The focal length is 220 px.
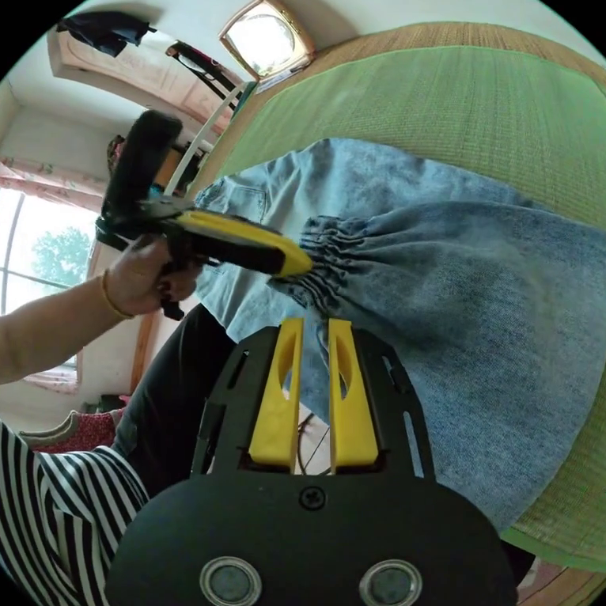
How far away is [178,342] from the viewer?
15.47 inches

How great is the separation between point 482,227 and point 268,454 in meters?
0.217

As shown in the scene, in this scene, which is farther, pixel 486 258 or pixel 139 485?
pixel 139 485

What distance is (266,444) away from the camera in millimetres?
59

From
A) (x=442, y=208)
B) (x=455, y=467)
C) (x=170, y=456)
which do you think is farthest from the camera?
(x=170, y=456)

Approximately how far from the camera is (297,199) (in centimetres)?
32.1

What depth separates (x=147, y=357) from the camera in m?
2.786

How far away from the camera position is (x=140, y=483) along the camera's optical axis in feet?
0.706

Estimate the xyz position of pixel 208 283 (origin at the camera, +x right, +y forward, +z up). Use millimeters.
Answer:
(-183, 412, 40)

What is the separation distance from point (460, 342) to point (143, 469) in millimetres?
455

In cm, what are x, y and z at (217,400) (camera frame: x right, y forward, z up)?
(-3.1, 7.2, -3.4)

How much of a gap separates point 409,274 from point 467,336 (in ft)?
0.226

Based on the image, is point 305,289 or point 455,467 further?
point 305,289

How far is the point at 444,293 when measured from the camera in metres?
0.153

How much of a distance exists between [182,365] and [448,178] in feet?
1.563

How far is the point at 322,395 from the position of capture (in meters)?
0.201

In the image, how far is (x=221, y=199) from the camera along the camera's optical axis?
47.7 centimetres

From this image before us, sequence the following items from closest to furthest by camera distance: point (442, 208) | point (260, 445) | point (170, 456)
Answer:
1. point (260, 445)
2. point (442, 208)
3. point (170, 456)

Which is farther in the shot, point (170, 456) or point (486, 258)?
point (170, 456)

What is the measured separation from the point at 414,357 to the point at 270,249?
140mm

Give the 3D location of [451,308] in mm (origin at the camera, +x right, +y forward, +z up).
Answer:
(114, 148, -1)

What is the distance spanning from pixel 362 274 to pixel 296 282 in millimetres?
63

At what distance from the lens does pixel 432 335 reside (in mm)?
154
